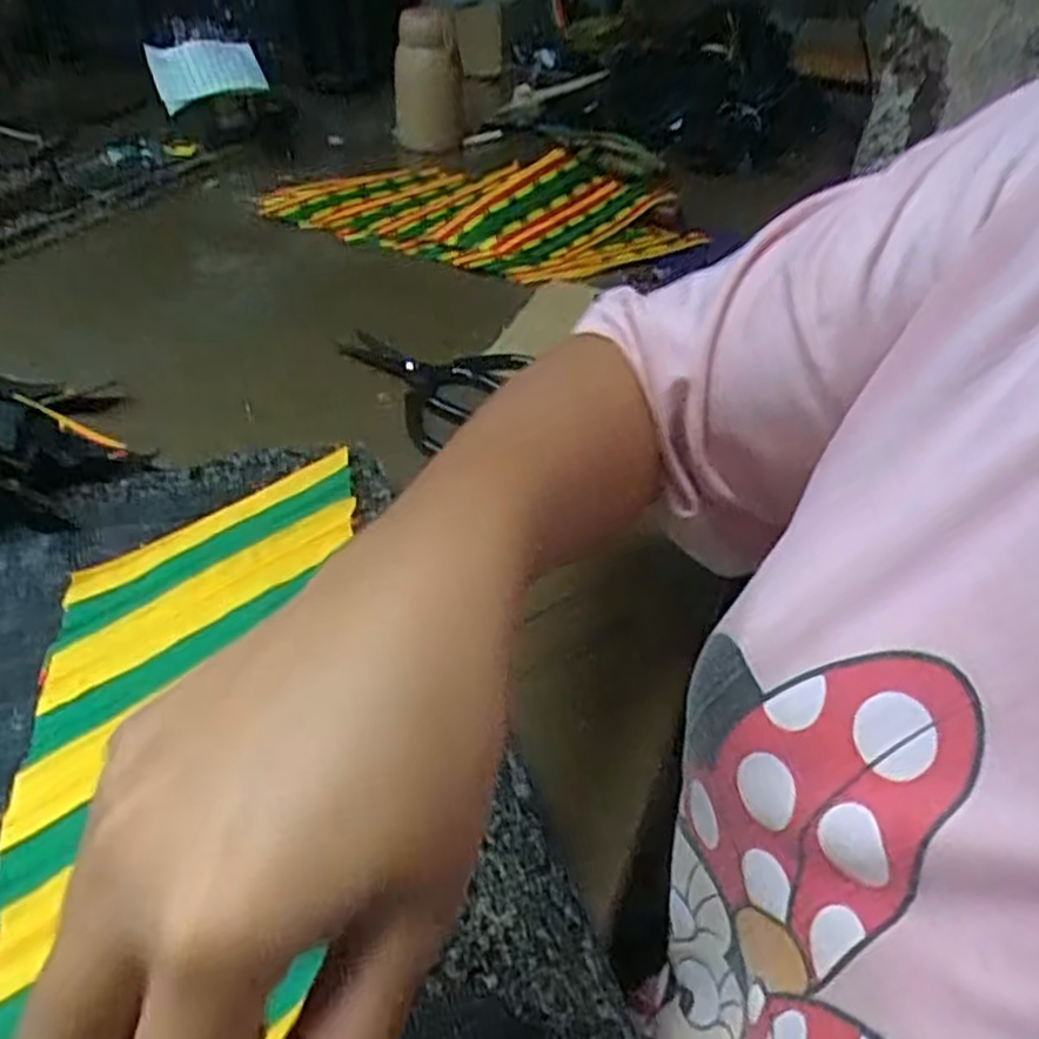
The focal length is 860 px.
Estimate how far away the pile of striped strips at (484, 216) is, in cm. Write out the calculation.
Edges: (259, 199), (706, 242)
Real size ≈ 43.3 cm
Apparent size = sqrt((706 - 259)^2 + (242 - 199)^2) = 449 px
Depth = focal length * real size / apparent size = 860 * 43.3 / 449 = 82.9 cm
